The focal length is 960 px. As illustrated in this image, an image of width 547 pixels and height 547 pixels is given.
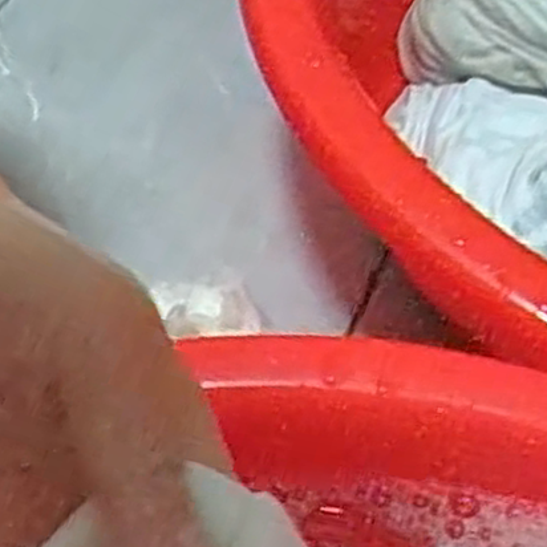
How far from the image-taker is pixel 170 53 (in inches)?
23.39

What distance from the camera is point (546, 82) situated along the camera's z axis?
18.87 inches

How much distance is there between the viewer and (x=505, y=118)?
17.96 inches

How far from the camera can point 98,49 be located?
62.1 centimetres

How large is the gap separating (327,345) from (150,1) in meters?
0.393

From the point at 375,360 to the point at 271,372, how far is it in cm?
3.2

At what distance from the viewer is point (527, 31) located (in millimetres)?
474

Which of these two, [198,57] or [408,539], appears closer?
[408,539]

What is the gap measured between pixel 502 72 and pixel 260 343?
0.258 meters

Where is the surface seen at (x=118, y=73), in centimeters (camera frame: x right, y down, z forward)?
(-9.8, -12.7, 61.1)

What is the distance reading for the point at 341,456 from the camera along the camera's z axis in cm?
30.0

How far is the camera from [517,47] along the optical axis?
0.478 metres

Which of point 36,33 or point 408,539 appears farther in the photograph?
point 36,33

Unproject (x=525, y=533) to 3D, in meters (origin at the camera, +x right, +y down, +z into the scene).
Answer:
(0.075, 0.077, 0.286)

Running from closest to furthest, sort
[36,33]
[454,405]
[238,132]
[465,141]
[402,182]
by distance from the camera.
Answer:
[454,405] < [402,182] < [465,141] < [238,132] < [36,33]

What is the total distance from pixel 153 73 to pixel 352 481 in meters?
0.369

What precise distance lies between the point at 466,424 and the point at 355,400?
0.034 m

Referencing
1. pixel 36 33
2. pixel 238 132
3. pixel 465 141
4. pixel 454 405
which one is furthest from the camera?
pixel 36 33

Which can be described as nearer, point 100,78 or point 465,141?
point 465,141

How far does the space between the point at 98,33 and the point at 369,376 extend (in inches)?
16.07

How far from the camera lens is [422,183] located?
0.330m

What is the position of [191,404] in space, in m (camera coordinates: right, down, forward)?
(-0.018, 0.029, 0.213)

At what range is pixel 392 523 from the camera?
11.73 inches
